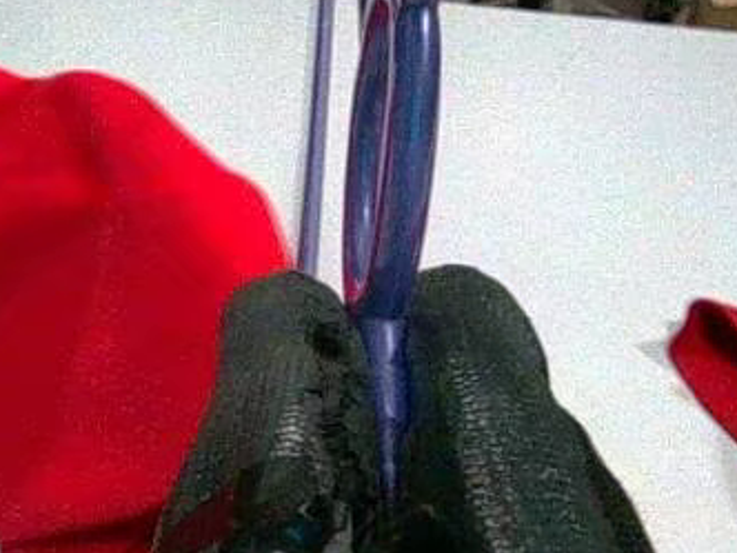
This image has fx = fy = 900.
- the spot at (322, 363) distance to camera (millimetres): 79
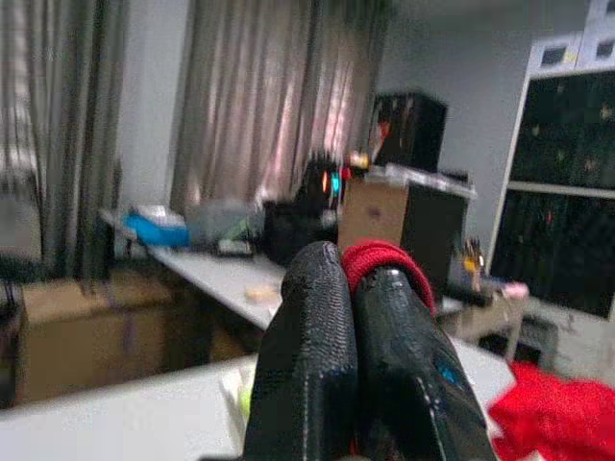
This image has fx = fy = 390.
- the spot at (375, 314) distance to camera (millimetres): 68
